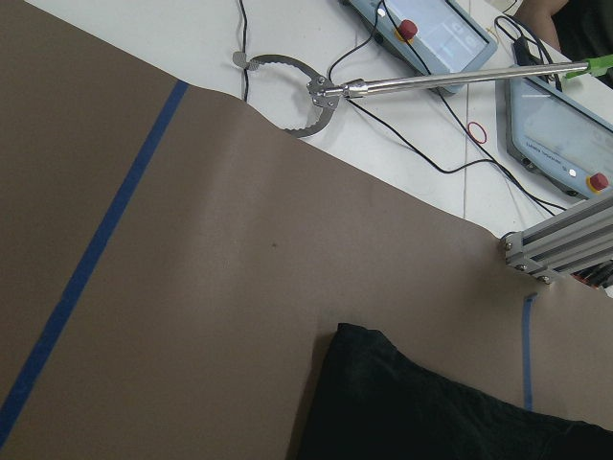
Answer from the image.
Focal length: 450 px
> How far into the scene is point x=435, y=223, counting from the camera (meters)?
0.457 meters
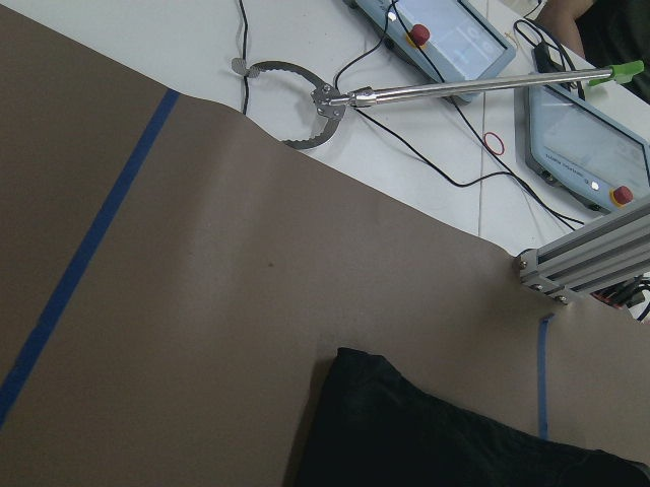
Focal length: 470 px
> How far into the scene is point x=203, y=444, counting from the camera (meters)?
0.294 meters
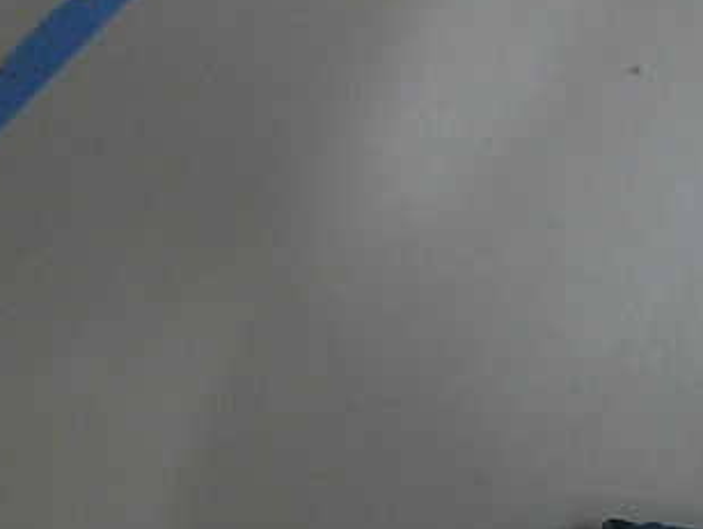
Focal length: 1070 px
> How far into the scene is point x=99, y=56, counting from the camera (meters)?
0.259 meters
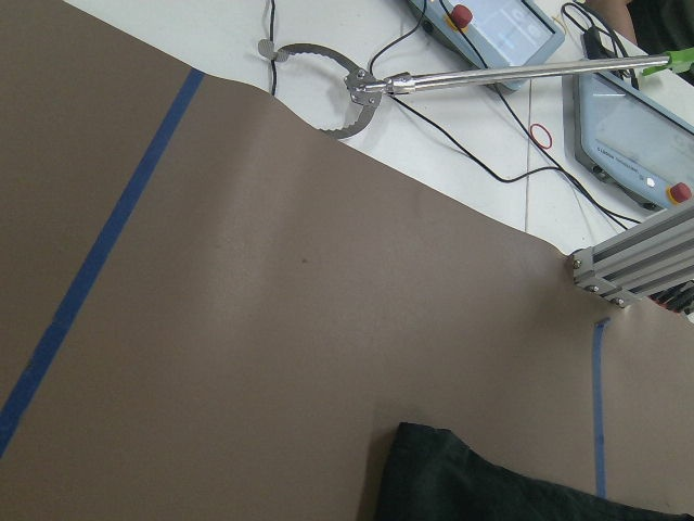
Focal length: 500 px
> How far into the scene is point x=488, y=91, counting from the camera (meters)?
0.716 meters
